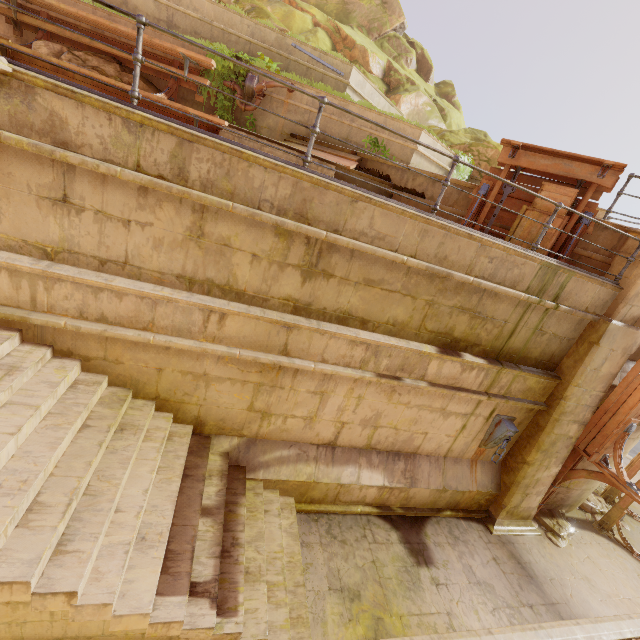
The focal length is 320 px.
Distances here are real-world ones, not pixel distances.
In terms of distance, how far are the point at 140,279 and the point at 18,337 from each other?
173cm

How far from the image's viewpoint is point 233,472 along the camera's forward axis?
5.66 metres

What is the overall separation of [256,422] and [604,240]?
8.12 meters

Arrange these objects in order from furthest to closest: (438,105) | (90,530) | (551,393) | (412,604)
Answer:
1. (438,105)
2. (551,393)
3. (412,604)
4. (90,530)

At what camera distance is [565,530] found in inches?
316

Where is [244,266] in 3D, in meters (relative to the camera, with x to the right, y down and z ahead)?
(-1.13, -0.80, 4.77)

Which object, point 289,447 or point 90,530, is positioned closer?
point 90,530

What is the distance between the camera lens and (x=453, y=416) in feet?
22.2

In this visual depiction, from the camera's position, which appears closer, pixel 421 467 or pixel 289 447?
pixel 289 447

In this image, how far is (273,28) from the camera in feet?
35.2

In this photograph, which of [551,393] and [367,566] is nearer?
[367,566]

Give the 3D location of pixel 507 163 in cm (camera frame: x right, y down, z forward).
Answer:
(416, -348, 711)

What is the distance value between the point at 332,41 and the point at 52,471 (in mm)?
21794

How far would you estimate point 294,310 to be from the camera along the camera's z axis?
5.23 meters

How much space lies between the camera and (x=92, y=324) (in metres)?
4.46

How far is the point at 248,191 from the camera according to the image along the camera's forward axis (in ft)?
14.2

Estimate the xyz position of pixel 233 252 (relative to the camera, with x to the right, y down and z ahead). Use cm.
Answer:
(-126, -98, 465)

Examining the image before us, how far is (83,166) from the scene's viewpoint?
378cm

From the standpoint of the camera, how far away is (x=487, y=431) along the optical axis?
23.5 ft

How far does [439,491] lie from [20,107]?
367 inches

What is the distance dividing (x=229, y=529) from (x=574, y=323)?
292 inches

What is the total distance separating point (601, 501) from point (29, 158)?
15025 mm

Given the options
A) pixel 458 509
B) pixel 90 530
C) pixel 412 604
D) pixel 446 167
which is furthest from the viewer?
pixel 446 167
